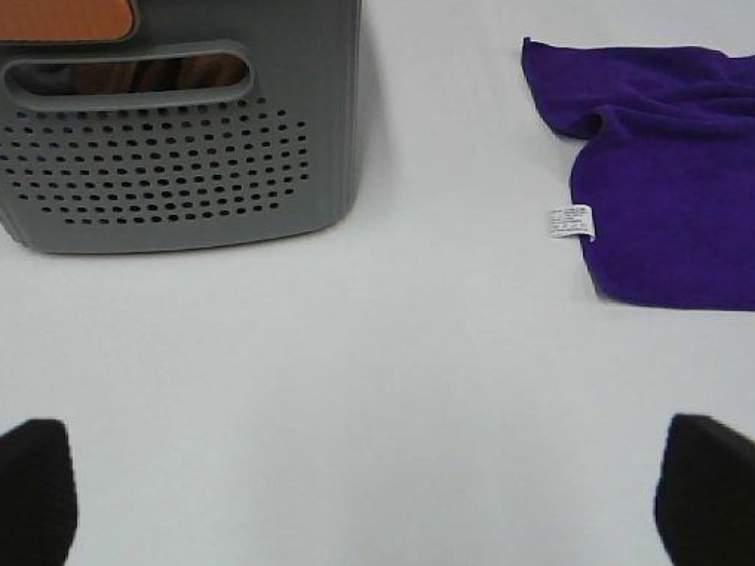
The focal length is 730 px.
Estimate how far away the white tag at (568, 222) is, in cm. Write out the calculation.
True span ≈ 2.7 cm
Opposite edges: (551, 222), (592, 222)
Span in pixels = 592 - 551 = 41 px
Distance from the camera = focal length × true span / span in pixels = 730 × 2.7 / 41 = 48.1 cm
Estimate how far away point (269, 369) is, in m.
0.43
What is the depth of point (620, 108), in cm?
55.4
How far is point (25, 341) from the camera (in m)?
0.44
